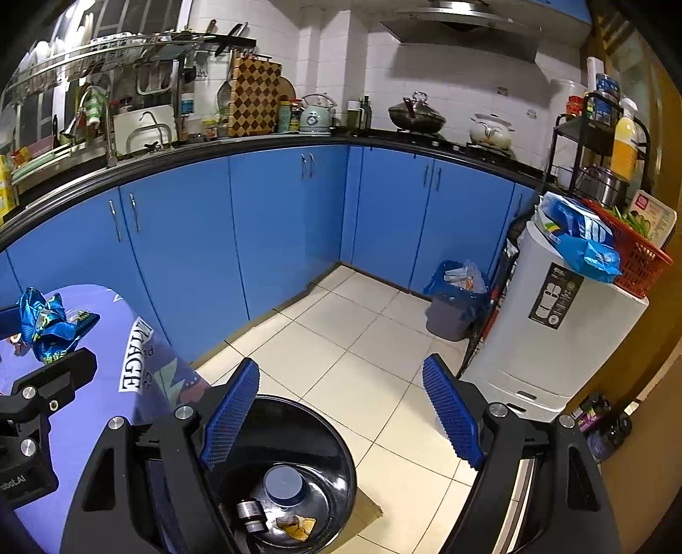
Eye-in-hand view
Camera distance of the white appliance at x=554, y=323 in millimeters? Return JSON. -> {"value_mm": 397}
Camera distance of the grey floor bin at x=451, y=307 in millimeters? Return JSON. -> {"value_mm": 1038}
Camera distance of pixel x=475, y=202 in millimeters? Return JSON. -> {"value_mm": 986}
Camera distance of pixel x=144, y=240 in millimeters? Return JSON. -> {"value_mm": 567}
